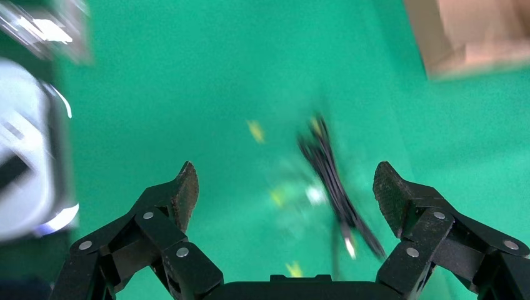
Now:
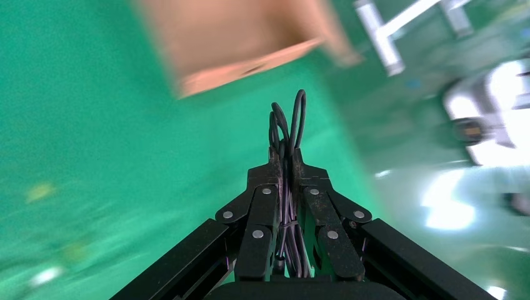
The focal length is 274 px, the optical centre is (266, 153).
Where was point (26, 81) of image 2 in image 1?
[319, 31]
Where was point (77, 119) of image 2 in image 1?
[347, 69]
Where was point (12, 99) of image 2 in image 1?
[310, 43]
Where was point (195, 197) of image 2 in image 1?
[425, 163]
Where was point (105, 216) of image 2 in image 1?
[356, 156]
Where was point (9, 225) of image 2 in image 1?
[296, 139]
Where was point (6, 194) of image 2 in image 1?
[297, 115]
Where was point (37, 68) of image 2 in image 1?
[327, 23]
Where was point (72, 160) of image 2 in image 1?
[339, 102]
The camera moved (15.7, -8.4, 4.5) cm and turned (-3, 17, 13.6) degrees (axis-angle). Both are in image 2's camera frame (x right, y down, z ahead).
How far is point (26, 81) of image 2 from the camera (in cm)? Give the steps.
Match in image 1: (319, 31)
Lens distortion: small
Corrected for the turn = (319, 31) rotated by (3, -17, -13.6) degrees = (205, 13)
Parallax in x = 205 - 26 = 179 px
Pixels from centre = 205 - 266 = -61 px
Depth = (focal length * move right - pixels from centre * move ahead) / parallax = (274 * 15.7 - (-61) * 4.5) / 179 = (4301.8 - (-274.5)) / 179 = 4576.3 / 179 = 25.6 cm
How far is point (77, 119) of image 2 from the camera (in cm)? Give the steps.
Match in image 1: (347, 69)
Lens distortion: small
Corrected for the turn = (347, 69) rotated by (3, -17, -13.6) degrees = (242, 49)
Parallax in x = 242 - 77 = 165 px
Pixels from centre = 242 - 266 = -24 px
Depth = (focal length * move right - pixels from centre * move ahead) / parallax = (274 * 15.7 - (-24) * 4.5) / 165 = (4301.8 - (-108)) / 165 = 4409.8 / 165 = 26.7 cm
